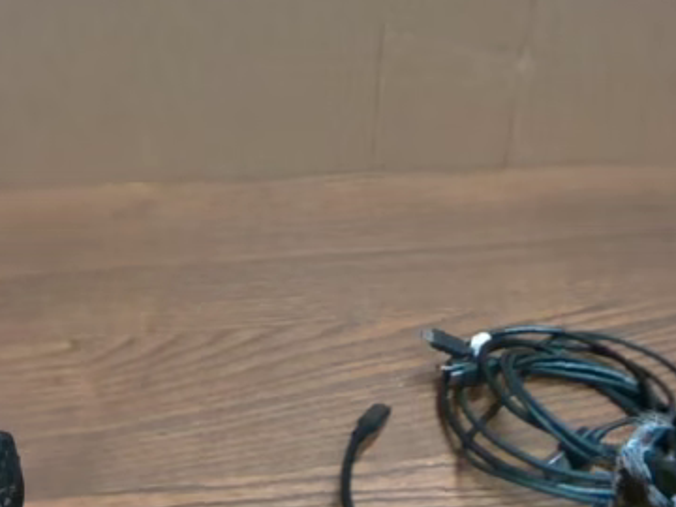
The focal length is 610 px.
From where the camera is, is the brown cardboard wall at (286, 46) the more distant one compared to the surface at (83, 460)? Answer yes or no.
Yes.
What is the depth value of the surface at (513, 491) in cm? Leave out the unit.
29.5
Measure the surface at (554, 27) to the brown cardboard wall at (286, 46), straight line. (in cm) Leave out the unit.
26.6
